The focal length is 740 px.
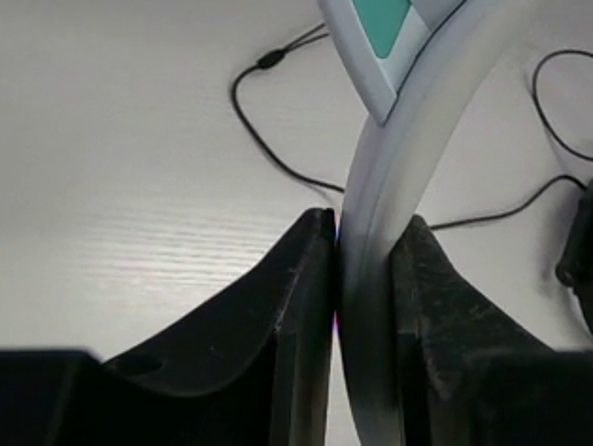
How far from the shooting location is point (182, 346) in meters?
0.084

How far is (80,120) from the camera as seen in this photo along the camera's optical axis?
1.582 ft

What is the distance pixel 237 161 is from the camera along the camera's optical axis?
0.513 m

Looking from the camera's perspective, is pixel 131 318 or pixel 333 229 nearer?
pixel 333 229

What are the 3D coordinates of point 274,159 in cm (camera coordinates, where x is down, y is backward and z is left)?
(-4.5, -52.2, 1.4)

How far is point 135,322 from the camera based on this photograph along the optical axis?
46.3 cm

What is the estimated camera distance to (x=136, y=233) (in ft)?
1.565

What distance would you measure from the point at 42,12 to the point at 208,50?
10.9cm

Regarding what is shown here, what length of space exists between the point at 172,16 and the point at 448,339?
47.9cm

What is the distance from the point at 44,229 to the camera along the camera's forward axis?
458 millimetres

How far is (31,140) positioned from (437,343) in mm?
429

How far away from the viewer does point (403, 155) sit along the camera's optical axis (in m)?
0.116

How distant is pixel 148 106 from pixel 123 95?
0.017 metres

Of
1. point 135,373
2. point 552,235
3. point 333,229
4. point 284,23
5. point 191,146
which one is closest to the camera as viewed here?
point 135,373

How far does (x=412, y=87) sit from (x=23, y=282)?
0.380 metres

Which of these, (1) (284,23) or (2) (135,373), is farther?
(1) (284,23)

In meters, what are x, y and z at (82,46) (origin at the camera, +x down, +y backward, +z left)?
(-0.116, -0.495, 0.139)

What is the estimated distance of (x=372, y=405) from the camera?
0.418 feet

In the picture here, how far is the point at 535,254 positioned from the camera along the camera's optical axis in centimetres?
58.4

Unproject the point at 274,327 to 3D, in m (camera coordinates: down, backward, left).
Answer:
(0.012, -0.089, 0.002)

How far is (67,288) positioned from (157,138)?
0.361 ft

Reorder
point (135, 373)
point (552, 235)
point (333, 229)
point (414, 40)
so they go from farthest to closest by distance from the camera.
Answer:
point (552, 235) → point (333, 229) → point (414, 40) → point (135, 373)

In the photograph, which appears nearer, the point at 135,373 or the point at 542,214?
the point at 135,373
